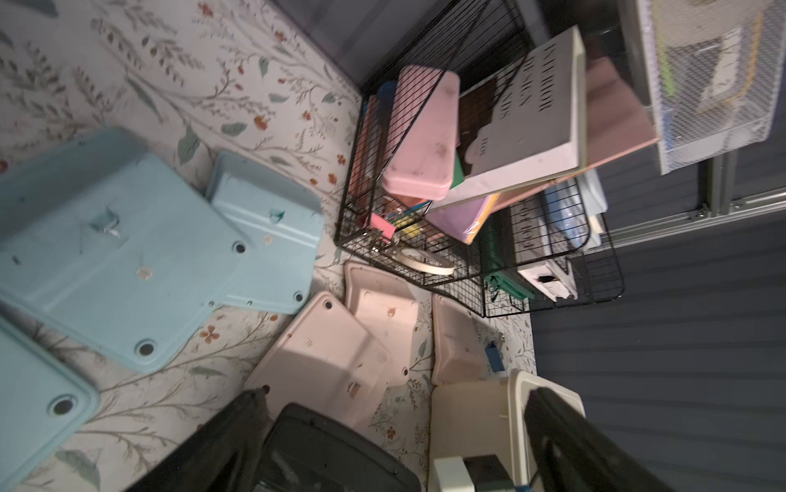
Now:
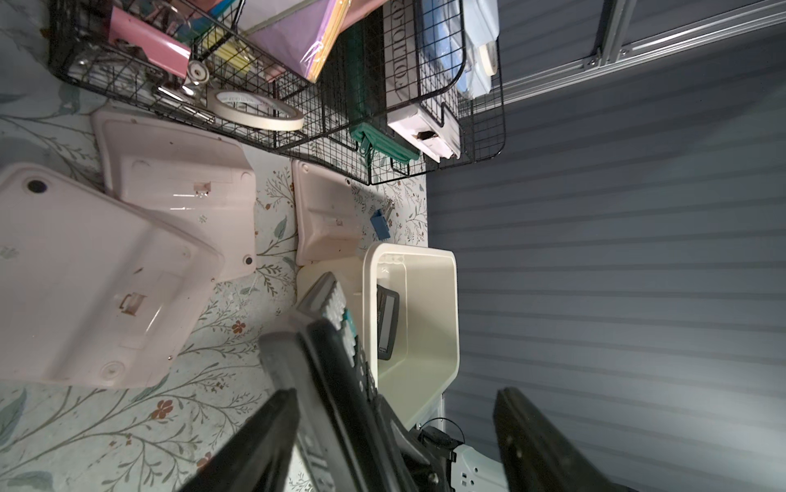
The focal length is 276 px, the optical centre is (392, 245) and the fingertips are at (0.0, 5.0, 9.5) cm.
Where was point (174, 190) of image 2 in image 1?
[378, 312]
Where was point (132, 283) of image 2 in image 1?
[355, 374]
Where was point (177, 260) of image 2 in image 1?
[379, 361]
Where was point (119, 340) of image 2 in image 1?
[342, 416]
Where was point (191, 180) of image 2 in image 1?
[387, 306]
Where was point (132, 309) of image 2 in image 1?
[352, 394]
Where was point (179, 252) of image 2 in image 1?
[381, 356]
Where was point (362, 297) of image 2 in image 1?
[509, 420]
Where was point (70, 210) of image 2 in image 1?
[337, 320]
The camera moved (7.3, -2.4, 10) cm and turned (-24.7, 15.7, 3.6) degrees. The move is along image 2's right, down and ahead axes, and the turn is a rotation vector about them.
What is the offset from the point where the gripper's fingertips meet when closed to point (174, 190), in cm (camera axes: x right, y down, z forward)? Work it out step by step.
In image 1: (378, 312)
Lens distortion: small
With the camera's turn undone = (378, 312) rotated by (24.7, -15.7, -3.6) degrees = (299, 194)
Disparity in x = 299 - 174 = 125 px
Pixels from centre = 299 - 392 = -93 px
Depth = (focal length · move right - pixels from centre · move ahead) / disparity = (276 · 7.3 - (-93) · 10) / 125 = (2014.8 - (-930)) / 125 = 2944.8 / 125 = 23.6 cm
Right of the camera ≈ -18.7 cm
Down from the camera ≈ -4.4 cm
Offset = (right, down, depth) - fingertips = (-18.7, -4.4, 23.6) - (0.0, 5.0, 9.5) = (-18.7, -9.4, 14.1) cm
Between the fingers? no
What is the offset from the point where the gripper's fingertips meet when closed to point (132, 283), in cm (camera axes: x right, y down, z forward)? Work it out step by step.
In image 1: (355, 374)
Lens distortion: small
With the camera's turn undone = (355, 374) rotated by (24.7, -15.7, -3.6) degrees = (285, 255)
Disparity in x = 285 - 132 = 153 px
Pixels from centre = 285 - 392 = -107 px
Depth = (focal length · move right - pixels from centre · move ahead) / disparity = (276 · 7.3 - (-107) · 10) / 153 = (2014.8 - (-1070)) / 153 = 3084.8 / 153 = 20.2 cm
Right of the camera ≈ -19.1 cm
Down from the camera ≈ 2.5 cm
Offset = (right, down, depth) - fingertips = (-19.1, 2.5, 20.2) - (0.0, 5.0, 9.5) = (-19.1, -2.5, 10.7) cm
Between the fingers? no
